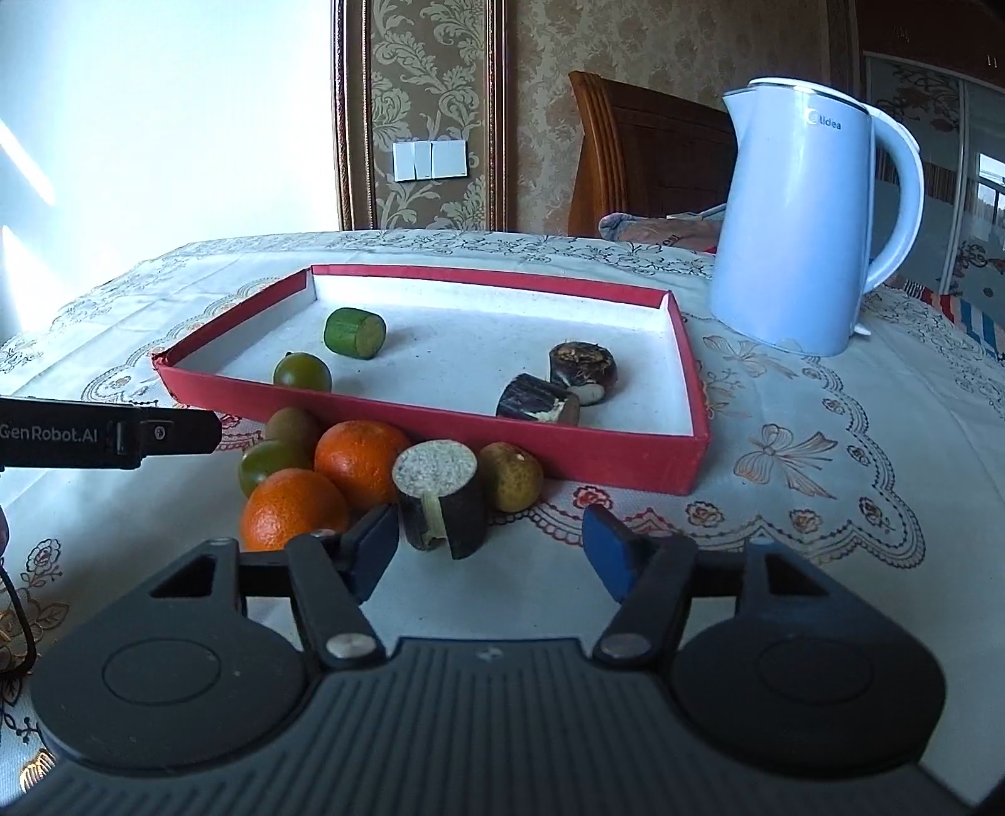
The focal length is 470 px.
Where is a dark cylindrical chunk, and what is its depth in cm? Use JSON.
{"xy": [438, 483], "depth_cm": 16.8}
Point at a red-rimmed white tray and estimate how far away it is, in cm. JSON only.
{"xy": [462, 329], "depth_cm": 34.8}
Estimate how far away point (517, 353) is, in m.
0.32
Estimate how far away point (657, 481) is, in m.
0.20
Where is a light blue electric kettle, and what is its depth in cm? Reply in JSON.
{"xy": [793, 273], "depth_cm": 31.9}
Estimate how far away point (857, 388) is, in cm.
28.1
